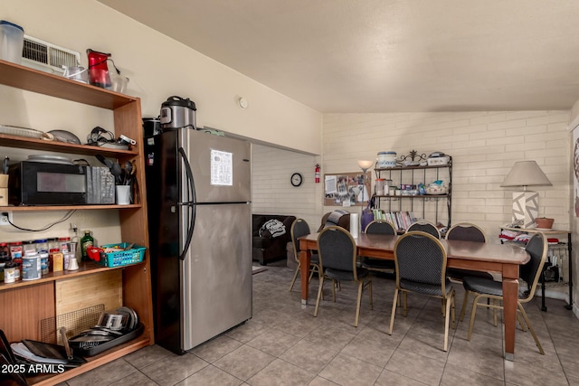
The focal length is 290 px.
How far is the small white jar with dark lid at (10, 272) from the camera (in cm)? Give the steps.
Opposite edges: (9, 261), (9, 283)
True span ≈ 13.4 cm
Apparent span = 283 - 261 = 22 px
Depth = focal length · true span / apparent span = 290 · 13.4 / 22 = 176.6 cm
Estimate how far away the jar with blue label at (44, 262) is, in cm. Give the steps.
Opposite edges: (43, 251), (46, 274)
True span ≈ 15.6 cm
Apparent span = √((46 - 43)² + (274 - 251)²) = 23 px
Depth = focal length · true span / apparent span = 290 · 15.6 / 23 = 196.7 cm
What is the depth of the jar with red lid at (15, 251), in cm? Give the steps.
Opposite edges: (16, 242), (16, 258)
True span ≈ 10.7 cm
Apparent span = 258 - 242 = 16 px
Depth = focal length · true span / apparent span = 290 · 10.7 / 16 = 193.9 cm
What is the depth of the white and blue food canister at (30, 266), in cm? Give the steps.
Opposite edges: (30, 251), (30, 280)
True span ≈ 18.5 cm
Apparent span = 280 - 251 = 29 px
Depth = focal length · true span / apparent span = 290 · 18.5 / 29 = 185.0 cm
